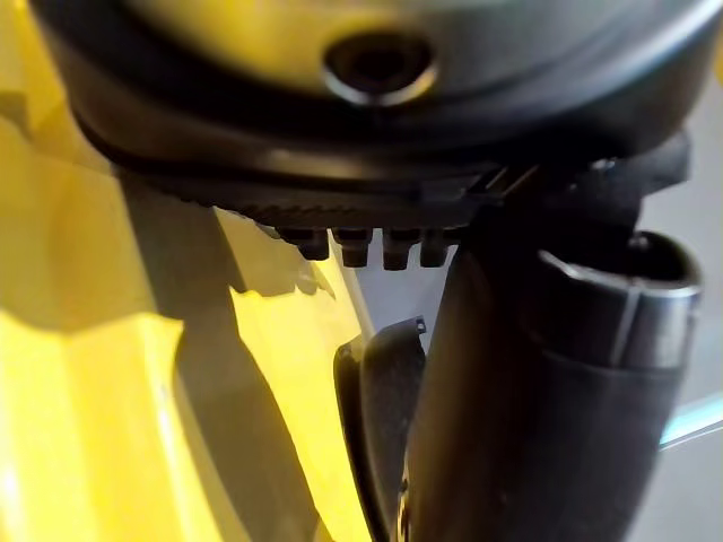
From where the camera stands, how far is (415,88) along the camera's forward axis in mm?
43

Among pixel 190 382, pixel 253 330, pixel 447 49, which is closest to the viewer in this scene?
pixel 447 49

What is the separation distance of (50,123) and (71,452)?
52mm

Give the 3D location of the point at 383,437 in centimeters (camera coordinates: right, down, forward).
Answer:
(0.3, 6.5, 14.8)

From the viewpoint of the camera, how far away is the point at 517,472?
0.055 metres

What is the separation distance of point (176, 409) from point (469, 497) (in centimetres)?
5.6

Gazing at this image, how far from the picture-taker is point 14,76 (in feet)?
0.199

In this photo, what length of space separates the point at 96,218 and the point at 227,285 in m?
0.036

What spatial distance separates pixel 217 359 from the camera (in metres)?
0.076

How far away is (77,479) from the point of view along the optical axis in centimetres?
5.4

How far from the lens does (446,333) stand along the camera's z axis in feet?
0.218

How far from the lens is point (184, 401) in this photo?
63mm

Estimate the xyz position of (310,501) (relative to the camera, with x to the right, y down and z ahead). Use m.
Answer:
(-0.021, 0.067, 0.106)

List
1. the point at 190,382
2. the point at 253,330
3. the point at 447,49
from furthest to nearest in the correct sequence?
the point at 253,330, the point at 190,382, the point at 447,49

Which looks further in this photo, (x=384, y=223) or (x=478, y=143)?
(x=384, y=223)

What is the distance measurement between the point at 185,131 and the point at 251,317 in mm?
60

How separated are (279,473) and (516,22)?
106mm

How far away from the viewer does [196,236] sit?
0.082 m

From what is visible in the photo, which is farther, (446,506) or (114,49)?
(446,506)

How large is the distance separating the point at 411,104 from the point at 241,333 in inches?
2.85

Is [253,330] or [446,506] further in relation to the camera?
[253,330]

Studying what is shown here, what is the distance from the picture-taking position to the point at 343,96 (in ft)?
0.144

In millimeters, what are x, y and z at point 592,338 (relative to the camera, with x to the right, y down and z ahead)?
(30, 7, 46)
